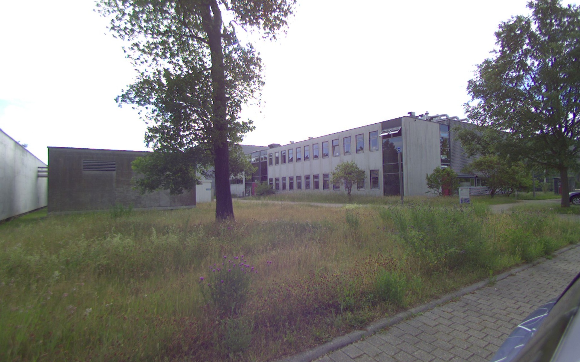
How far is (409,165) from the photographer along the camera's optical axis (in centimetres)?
2847

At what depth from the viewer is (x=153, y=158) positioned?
34.2 ft

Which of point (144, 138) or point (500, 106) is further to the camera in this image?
point (500, 106)

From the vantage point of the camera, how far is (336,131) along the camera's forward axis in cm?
3624

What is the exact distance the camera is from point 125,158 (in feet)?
64.2

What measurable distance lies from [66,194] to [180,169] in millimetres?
10770

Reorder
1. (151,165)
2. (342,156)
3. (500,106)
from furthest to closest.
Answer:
1. (342,156)
2. (500,106)
3. (151,165)

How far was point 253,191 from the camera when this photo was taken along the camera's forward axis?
53943mm

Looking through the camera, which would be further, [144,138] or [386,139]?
[386,139]

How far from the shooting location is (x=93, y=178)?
18557mm

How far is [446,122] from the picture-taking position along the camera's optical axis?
32.4m

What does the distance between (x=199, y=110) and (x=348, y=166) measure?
23.0 m

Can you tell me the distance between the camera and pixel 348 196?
3022cm

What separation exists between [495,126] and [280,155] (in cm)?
3340

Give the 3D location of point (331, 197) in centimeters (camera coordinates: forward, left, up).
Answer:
(3058, -461, -193)

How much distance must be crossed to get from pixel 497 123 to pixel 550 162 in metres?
3.53

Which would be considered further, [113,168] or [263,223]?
[113,168]

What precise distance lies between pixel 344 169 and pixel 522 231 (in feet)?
75.5

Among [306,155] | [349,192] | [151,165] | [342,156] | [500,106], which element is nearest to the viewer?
[151,165]

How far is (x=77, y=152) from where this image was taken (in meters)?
18.2

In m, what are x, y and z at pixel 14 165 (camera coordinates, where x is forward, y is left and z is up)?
(18.22, 16.47, 0.71)

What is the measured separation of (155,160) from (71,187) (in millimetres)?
9997

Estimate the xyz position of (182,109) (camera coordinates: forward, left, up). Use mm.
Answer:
(9292, 3230, 2040)
